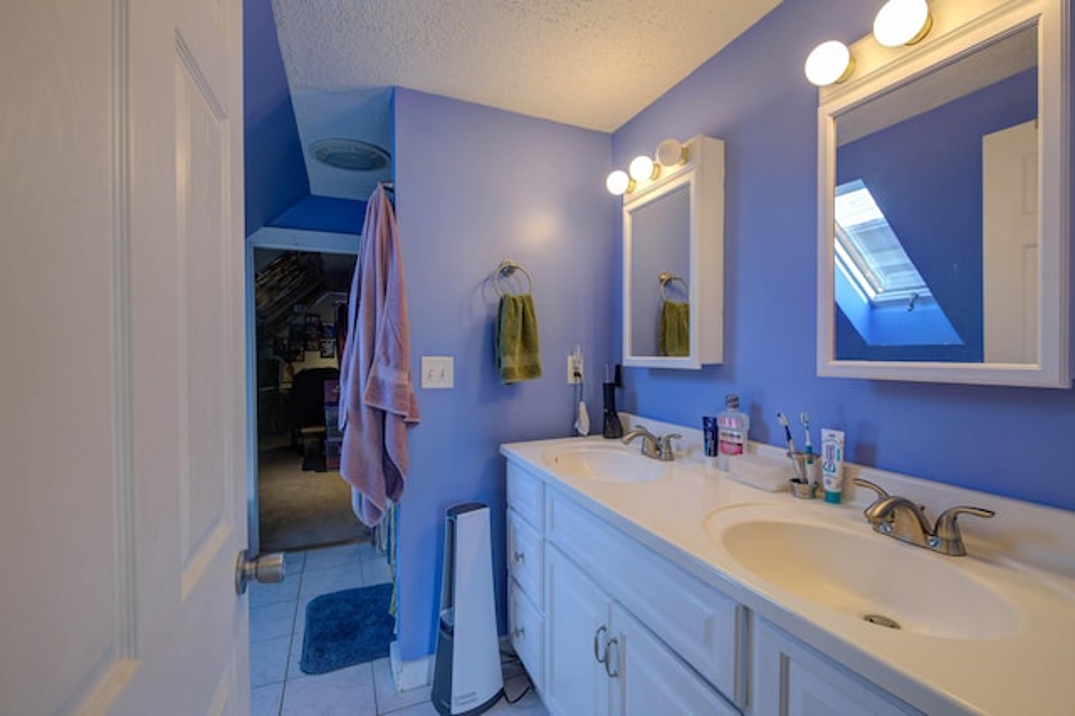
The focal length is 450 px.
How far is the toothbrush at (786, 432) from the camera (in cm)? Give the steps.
Opposite edges: (781, 412), (792, 452)
Actual size across the view ≈ 12.0 cm
Apparent size = √((792 - 781)² + (452 - 412)²) = 41 px
Distance = focal length × actual size / apparent size = 450 × 12.0 / 41 = 131.7 cm
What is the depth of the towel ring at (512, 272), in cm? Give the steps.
Opposite edges: (492, 278), (532, 278)
Actual size across the view ≈ 16.9 cm
Apparent size = 532 - 492 = 40 px
Distance = focal length × actual size / apparent size = 450 × 16.9 / 40 = 190.1 cm
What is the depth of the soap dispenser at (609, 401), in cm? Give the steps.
Opposite edges: (615, 364), (618, 438)
Actual size across the view ≈ 32.9 cm
Apparent size = √((618 - 615)² + (438 - 364)²) = 74 px
Distance = focal length × actual size / apparent size = 450 × 32.9 / 74 = 200.1 cm
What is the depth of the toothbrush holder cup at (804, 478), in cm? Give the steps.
Opposite edges: (803, 452), (806, 498)
Actual size across the view ≈ 12.3 cm
Apparent size = √((806 - 803)² + (498 - 452)²) = 46 px
Distance = focal length × actual size / apparent size = 450 × 12.3 / 46 = 120.3 cm
